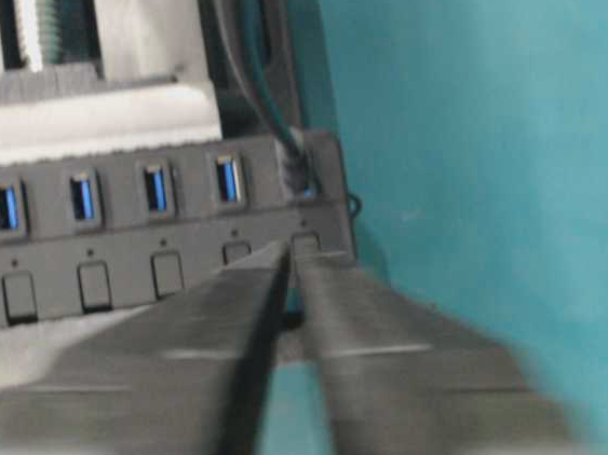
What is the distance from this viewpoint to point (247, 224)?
207mm

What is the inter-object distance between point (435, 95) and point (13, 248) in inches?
6.49

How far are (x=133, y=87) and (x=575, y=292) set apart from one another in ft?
0.60

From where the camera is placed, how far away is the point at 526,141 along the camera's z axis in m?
0.28

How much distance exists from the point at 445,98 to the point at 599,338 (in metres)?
0.11

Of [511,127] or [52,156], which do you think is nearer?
[52,156]

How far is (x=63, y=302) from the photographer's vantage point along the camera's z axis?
0.652 feet

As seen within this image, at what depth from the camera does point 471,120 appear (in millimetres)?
276

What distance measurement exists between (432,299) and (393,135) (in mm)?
65

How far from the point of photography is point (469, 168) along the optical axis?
0.27 meters

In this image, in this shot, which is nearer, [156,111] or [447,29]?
[156,111]

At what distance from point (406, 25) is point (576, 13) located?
70mm

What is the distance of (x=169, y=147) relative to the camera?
0.683 ft

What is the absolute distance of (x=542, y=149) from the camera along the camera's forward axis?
27.8cm

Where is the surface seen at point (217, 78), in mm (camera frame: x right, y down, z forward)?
(-30, -52, 245)

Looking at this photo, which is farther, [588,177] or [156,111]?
[588,177]

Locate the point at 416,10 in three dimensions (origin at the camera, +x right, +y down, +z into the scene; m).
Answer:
(0.044, -0.086, 0.278)

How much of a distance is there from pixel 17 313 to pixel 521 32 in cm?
21.3

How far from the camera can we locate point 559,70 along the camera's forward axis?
0.28 metres

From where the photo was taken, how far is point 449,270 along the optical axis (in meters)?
0.27

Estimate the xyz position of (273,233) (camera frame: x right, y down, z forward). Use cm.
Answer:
(-0.9, 0.2, 20.8)
